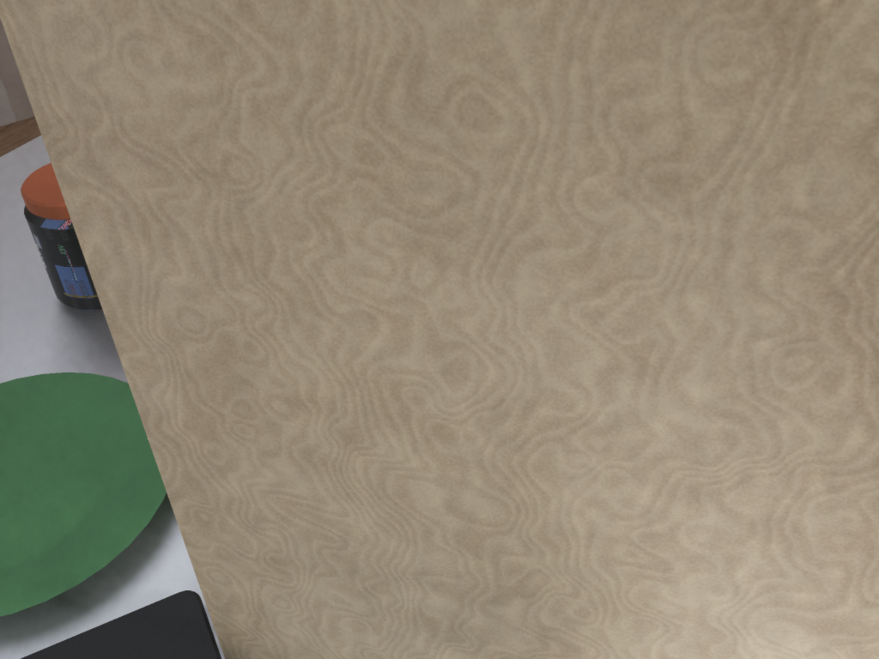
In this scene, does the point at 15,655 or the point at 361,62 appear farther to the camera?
the point at 15,655

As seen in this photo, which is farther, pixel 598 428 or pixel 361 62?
pixel 598 428

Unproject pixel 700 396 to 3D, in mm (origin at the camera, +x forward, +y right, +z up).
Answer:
(246, 77, -20)

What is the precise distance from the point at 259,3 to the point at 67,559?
0.405 metres

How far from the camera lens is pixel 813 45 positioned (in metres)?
0.177

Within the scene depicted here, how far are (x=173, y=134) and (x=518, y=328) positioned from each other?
0.378ft

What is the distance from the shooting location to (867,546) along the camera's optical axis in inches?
10.42

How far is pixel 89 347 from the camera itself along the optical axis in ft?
2.173

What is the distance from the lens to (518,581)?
33.3 cm

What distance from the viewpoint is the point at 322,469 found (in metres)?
0.324

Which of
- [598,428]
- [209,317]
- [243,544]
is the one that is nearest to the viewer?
[598,428]

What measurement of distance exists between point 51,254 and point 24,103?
2.676 meters

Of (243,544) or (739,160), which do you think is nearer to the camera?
(739,160)

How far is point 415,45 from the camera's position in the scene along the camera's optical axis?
0.667ft

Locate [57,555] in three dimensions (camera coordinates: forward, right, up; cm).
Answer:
(50.6, -23.0, -13.7)

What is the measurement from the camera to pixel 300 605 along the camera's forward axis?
398 mm

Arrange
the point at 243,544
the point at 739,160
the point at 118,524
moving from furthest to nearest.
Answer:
the point at 118,524 > the point at 243,544 > the point at 739,160

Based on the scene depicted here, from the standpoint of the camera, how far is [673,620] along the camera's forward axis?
0.319m

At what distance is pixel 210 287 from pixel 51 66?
0.263 ft

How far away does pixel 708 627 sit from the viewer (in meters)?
0.316

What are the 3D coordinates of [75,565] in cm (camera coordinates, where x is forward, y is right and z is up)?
(49.4, -21.4, -13.9)

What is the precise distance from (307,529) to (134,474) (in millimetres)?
243

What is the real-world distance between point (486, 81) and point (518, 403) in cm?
10.8
